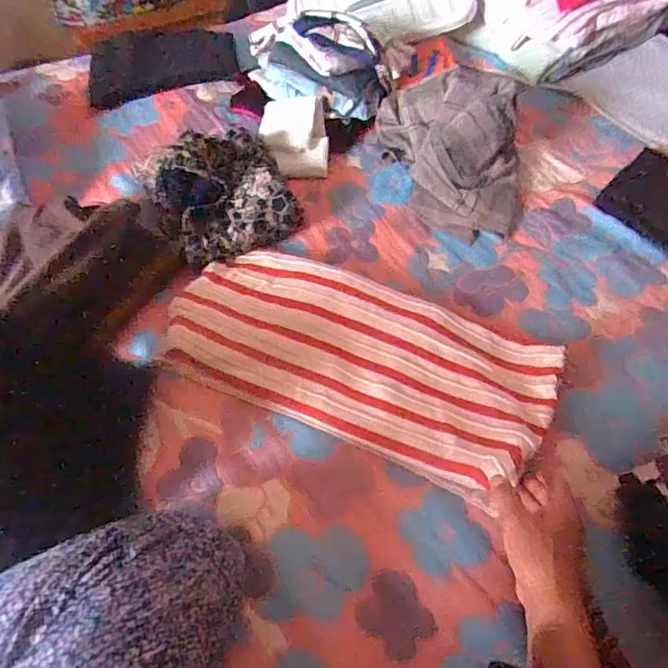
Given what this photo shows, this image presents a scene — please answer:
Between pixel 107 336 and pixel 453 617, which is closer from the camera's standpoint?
pixel 453 617

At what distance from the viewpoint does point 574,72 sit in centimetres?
96.2

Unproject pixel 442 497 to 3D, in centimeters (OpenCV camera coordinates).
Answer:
(11.7, 17.6, 52.7)

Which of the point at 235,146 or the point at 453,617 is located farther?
the point at 235,146

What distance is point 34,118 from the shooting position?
0.857 meters

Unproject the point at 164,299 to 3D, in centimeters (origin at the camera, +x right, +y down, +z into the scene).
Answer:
(-22.2, -4.6, 64.1)

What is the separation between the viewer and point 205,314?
0.637 meters

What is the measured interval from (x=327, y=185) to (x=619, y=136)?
0.538 metres

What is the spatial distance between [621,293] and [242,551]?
0.598 metres

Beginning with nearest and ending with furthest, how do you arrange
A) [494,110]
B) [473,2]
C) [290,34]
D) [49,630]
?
[49,630]
[494,110]
[290,34]
[473,2]

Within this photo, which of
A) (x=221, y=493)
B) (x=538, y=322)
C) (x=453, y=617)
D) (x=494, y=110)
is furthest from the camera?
(x=494, y=110)

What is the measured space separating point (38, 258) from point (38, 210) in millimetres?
75

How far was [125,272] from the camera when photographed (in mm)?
635

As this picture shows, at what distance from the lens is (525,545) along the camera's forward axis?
41.2 cm

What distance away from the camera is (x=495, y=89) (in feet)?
2.468

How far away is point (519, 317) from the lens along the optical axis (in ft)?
2.193

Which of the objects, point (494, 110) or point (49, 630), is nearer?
point (49, 630)

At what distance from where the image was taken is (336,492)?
0.538m

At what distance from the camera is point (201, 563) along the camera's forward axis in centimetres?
41.1

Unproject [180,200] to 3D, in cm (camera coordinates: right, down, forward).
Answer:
(-22.0, -19.2, 70.4)

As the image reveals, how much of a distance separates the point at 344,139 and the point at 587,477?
2.124 ft

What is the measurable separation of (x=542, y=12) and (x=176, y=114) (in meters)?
0.698

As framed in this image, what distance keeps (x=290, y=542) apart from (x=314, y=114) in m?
0.672
